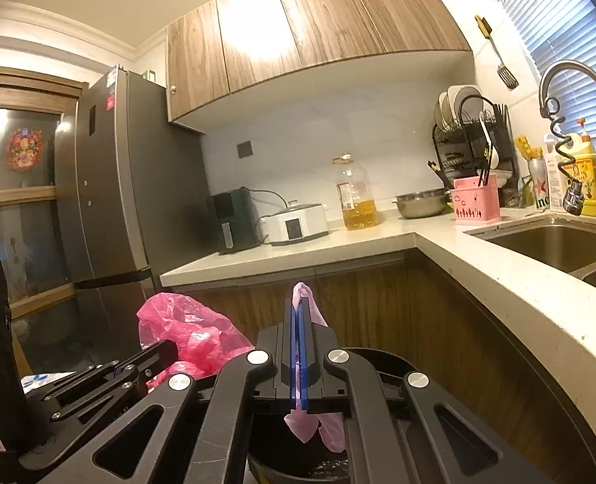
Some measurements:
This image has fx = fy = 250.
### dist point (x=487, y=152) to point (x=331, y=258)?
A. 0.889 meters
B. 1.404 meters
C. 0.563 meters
C

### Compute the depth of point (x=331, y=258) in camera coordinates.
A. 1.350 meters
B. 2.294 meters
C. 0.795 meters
C

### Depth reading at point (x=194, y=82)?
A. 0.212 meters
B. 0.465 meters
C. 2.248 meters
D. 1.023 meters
D

